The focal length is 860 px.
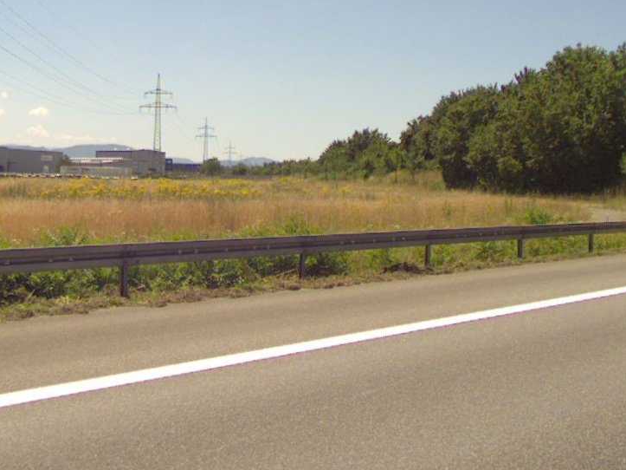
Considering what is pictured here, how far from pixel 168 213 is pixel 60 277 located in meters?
9.77

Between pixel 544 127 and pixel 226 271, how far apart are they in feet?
188

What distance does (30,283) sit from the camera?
1317 cm

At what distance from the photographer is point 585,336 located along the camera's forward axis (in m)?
9.49

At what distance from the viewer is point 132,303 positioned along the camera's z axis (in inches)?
435

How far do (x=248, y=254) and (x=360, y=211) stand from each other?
53.1 feet

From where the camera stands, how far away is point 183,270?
15.6 meters

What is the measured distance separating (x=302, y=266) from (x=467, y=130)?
64716mm

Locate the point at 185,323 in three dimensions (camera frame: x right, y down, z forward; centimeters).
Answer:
(-143, 95, 957)

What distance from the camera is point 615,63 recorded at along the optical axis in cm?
7051

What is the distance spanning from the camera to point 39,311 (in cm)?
998

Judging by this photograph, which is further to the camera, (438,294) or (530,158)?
(530,158)

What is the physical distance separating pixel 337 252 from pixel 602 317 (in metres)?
7.67

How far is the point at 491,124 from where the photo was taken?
3039 inches

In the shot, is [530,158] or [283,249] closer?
[283,249]

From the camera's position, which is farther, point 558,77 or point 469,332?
point 558,77

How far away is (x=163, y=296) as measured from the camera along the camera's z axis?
1136cm

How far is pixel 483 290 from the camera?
1362 centimetres

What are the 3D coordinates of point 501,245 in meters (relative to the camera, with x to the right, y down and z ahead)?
(4.72, 0.24, 23.72)

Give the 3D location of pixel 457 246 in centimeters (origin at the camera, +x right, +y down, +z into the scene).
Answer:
(346, 26, 2263)

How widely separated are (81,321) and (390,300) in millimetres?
4455

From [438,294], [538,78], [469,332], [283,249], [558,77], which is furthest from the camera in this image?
[538,78]

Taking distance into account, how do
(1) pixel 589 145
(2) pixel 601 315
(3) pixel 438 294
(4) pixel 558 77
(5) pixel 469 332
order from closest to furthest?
1. (5) pixel 469 332
2. (2) pixel 601 315
3. (3) pixel 438 294
4. (1) pixel 589 145
5. (4) pixel 558 77
